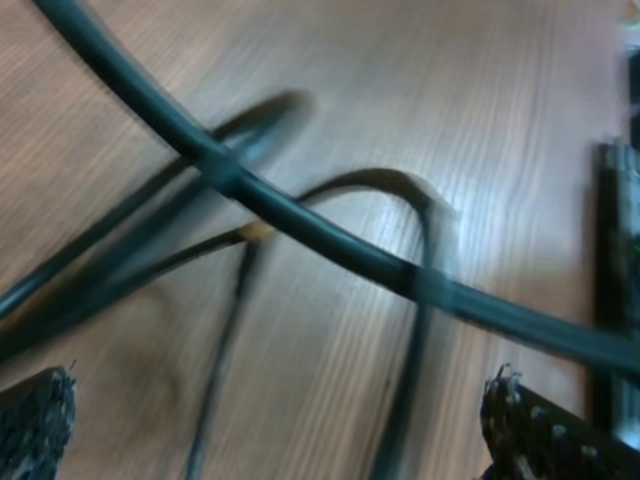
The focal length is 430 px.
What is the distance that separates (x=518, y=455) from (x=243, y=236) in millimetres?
152

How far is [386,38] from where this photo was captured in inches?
12.72

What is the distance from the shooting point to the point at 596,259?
37.8 cm

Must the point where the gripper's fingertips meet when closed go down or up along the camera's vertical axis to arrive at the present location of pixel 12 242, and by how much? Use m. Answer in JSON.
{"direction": "up", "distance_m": 0.033}

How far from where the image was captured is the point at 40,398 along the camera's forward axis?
0.258ft

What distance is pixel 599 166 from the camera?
1.478 ft

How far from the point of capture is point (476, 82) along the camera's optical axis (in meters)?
0.375

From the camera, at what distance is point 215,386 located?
0.602ft

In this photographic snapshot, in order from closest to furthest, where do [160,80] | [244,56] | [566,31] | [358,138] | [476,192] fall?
[160,80] < [244,56] < [358,138] < [476,192] < [566,31]

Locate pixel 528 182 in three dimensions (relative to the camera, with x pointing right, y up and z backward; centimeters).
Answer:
(17.3, 4.8, -37.4)

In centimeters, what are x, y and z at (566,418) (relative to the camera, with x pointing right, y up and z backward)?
(4.2, -3.0, -7.7)

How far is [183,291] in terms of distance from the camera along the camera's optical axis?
0.187 metres

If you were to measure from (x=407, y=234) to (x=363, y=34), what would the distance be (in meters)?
0.148

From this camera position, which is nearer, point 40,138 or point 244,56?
point 40,138

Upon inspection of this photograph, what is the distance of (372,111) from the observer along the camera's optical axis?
292 millimetres

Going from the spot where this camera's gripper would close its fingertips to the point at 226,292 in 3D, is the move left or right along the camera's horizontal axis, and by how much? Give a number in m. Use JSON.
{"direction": "left", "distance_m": 0.035}

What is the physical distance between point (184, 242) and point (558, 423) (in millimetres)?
159

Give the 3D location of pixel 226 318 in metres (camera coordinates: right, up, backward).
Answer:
(-0.043, -0.036, -0.195)

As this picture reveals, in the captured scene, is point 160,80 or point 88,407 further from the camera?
point 160,80

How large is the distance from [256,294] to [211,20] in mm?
155

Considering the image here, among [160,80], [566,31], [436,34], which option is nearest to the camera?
[160,80]

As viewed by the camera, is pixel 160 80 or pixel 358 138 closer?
pixel 160 80

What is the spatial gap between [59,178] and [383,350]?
7.10 inches

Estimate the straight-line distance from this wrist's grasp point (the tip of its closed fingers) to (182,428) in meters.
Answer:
0.100

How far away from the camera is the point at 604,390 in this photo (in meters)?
0.300

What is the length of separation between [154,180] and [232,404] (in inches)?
4.19

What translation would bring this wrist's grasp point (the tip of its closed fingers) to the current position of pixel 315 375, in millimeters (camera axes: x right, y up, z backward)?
(6, -32, -118)
